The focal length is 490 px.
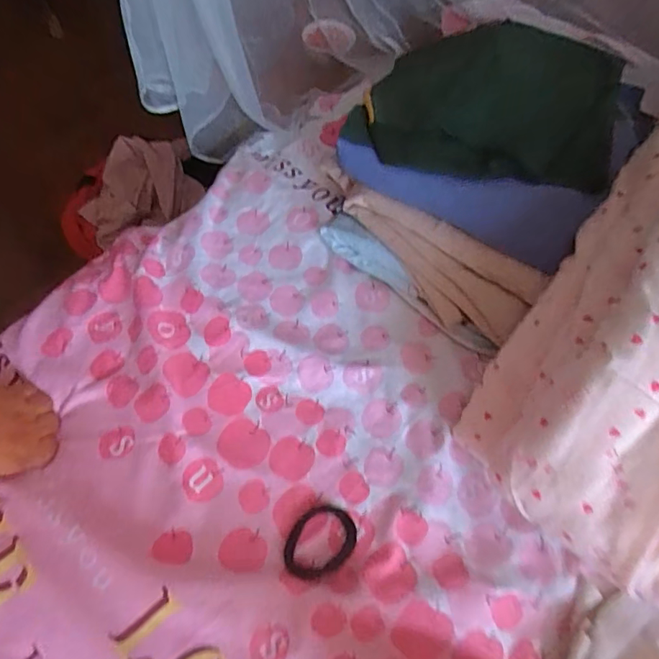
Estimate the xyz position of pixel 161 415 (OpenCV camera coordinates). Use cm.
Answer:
(-15.8, 8.1, 46.4)

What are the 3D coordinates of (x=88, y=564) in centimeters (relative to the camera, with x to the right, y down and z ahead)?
(-20.1, 19.6, 41.2)

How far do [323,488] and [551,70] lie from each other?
503 mm

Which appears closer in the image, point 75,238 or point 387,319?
point 387,319

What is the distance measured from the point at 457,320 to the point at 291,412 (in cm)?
19.8

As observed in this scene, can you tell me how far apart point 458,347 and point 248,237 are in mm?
277

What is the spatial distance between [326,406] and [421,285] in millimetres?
163

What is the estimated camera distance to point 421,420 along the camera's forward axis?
0.482 metres

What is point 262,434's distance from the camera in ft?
1.552

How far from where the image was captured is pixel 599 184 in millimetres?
490

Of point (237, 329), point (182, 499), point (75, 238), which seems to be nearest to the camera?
point (182, 499)

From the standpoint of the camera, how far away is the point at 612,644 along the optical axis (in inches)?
15.34

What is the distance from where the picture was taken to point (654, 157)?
44.4 cm

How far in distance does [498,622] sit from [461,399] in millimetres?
190

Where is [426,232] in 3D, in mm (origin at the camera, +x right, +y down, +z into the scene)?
(100, -100, 504)

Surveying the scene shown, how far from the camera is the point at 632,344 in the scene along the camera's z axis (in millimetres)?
333

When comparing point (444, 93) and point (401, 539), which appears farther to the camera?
point (444, 93)

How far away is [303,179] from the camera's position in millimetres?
637

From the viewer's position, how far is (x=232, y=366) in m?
0.510

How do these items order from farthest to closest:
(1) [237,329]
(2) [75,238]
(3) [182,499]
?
(2) [75,238], (1) [237,329], (3) [182,499]

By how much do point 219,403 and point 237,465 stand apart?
0.218 feet

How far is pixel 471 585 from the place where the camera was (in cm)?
40.4

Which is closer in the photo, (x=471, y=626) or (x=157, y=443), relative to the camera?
(x=471, y=626)
